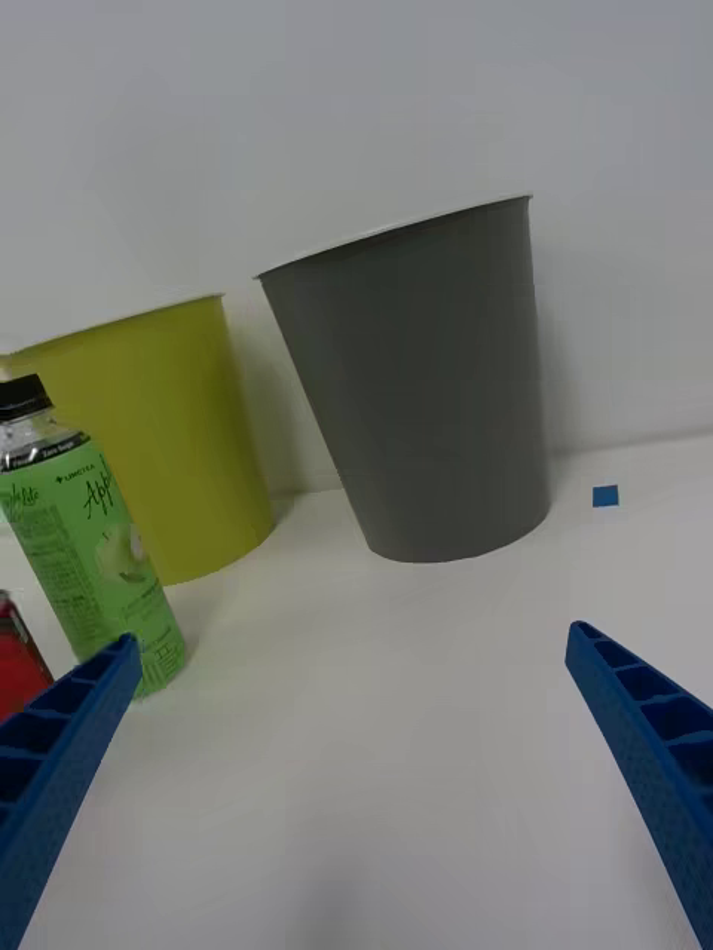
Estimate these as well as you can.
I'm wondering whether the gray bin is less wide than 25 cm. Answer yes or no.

Yes

